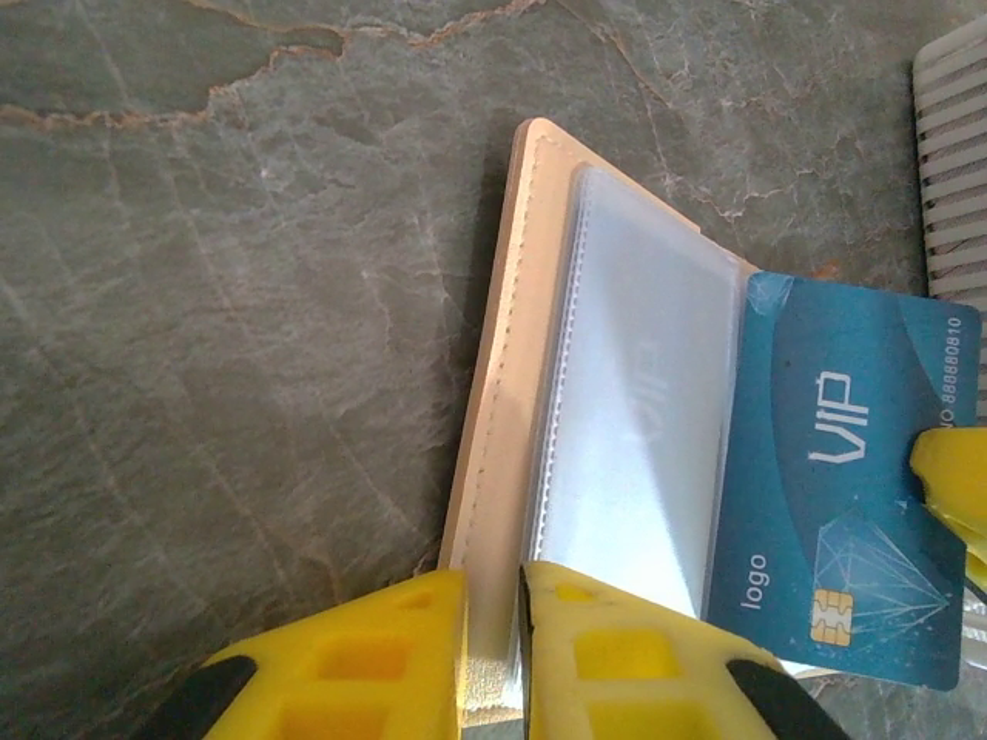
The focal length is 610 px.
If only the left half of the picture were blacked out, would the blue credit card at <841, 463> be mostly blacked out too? no
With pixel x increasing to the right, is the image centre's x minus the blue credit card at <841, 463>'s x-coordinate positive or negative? negative
